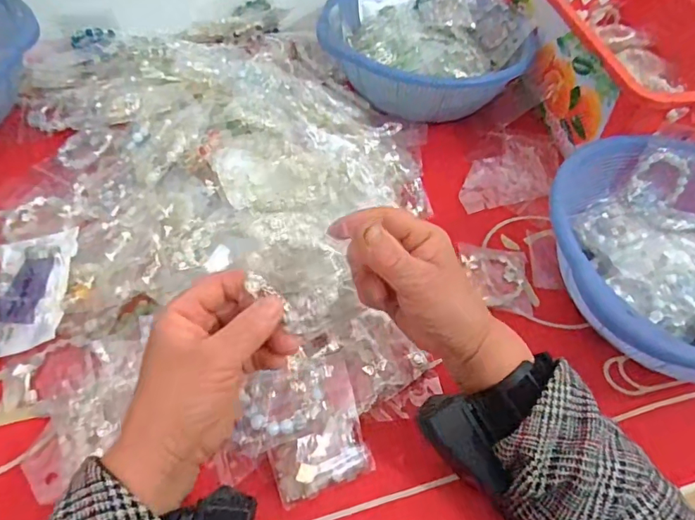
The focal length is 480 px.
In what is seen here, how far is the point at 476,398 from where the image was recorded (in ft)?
1.022

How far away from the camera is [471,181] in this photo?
1.755 ft

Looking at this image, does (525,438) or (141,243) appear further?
(141,243)

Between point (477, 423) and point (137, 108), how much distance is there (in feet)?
1.447

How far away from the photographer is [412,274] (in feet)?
0.992

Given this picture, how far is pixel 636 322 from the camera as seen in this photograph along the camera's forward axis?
12.97 inches

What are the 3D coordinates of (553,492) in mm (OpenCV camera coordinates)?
(124, 139, 284)

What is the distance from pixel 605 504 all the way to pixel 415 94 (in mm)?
436

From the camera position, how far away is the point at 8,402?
0.361 meters

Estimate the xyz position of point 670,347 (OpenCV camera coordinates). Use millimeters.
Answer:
(222, 61, 320)

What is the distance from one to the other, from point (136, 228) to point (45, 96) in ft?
0.925

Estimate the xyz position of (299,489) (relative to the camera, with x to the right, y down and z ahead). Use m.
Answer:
(-0.032, 0.155, 0.329)

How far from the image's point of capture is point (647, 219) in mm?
440

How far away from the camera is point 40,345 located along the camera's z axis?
37.7 centimetres

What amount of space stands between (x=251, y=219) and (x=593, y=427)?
29.5cm

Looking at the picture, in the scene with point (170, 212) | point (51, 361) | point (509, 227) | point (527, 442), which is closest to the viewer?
point (527, 442)

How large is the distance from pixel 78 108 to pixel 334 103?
10.79 inches

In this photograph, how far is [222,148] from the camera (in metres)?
0.472

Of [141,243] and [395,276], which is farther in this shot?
[141,243]

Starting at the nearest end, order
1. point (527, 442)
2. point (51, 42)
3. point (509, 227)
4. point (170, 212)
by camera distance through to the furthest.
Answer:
point (527, 442), point (170, 212), point (509, 227), point (51, 42)

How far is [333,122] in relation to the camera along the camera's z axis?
51.3cm

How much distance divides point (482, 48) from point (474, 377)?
1.546ft

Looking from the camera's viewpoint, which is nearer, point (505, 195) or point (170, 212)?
point (170, 212)
